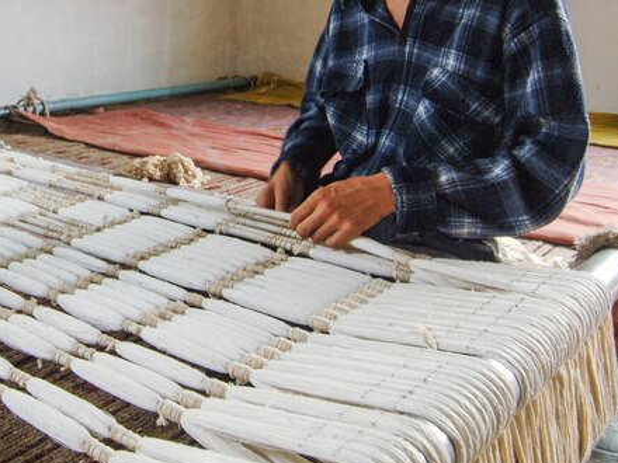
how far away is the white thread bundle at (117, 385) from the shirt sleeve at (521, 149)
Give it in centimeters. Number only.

78.0

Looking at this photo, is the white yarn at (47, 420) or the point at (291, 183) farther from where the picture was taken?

point at (291, 183)

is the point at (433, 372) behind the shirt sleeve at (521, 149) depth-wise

nope

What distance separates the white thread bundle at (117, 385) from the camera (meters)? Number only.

1.575

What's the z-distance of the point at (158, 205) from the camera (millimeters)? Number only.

2190

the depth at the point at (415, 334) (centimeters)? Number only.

161.5

